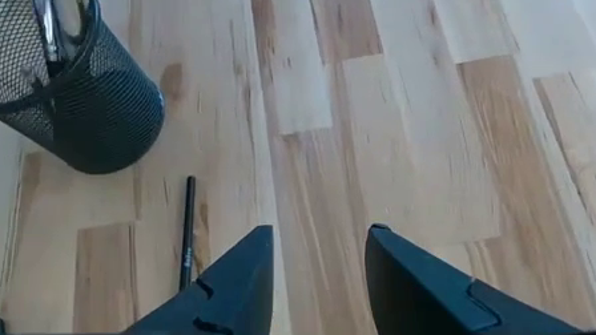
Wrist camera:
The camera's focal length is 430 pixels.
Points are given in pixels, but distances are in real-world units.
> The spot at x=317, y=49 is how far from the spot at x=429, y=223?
About 14.3 centimetres.
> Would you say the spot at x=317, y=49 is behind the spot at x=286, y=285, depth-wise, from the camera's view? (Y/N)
Y.
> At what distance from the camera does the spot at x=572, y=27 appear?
About 29.3 centimetres.
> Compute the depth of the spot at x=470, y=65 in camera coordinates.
About 29.0 centimetres.
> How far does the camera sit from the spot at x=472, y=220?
About 25.2 centimetres.
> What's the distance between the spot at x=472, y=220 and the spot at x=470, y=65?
About 10.6 centimetres.
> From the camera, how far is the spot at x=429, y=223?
About 25.4 centimetres.
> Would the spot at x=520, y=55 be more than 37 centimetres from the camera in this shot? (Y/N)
N.
